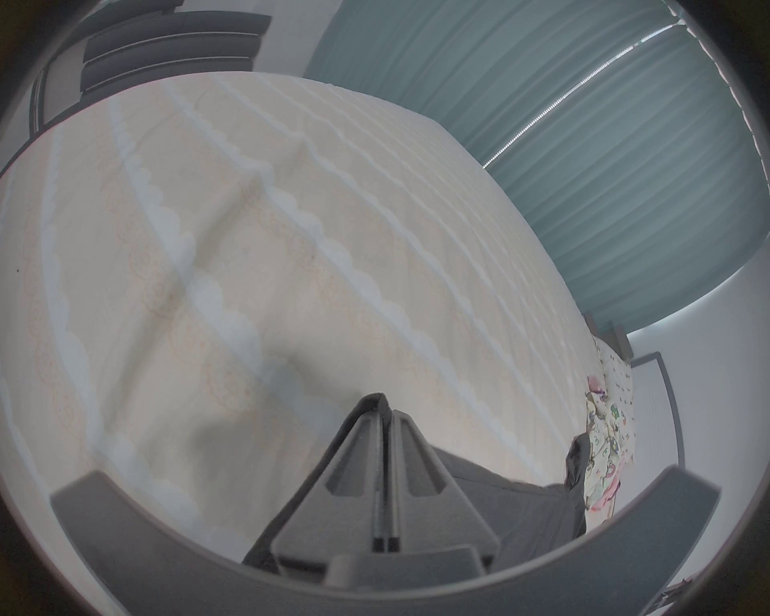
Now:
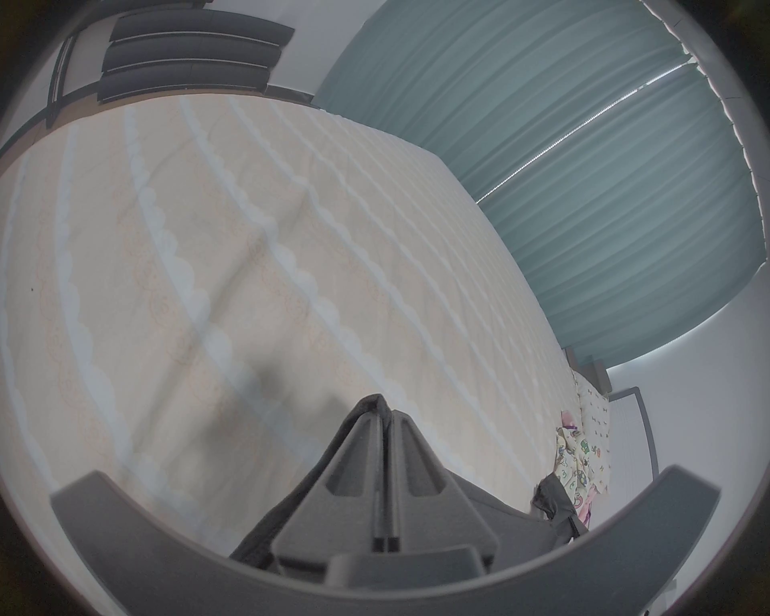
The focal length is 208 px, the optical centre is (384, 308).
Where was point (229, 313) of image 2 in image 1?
[220, 257]
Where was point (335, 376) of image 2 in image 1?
[352, 327]
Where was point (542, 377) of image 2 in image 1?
[567, 340]
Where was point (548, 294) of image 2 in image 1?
[563, 258]
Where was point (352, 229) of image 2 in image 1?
[357, 177]
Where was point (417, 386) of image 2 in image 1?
[449, 340]
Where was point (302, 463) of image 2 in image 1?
[318, 437]
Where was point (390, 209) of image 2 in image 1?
[395, 162]
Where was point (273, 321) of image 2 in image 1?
[272, 264]
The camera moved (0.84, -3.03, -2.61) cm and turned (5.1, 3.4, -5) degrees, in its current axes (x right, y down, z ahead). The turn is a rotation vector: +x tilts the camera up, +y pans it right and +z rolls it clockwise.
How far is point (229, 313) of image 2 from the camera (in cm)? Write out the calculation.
Same point in image 1: (220, 257)
Lens distortion: too large to triangulate
Depth by eye ≈ 11.6 cm
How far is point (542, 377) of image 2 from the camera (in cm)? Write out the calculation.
Same point in image 1: (567, 340)
Lens distortion: too large to triangulate
Depth by eye ≈ 49.7 cm
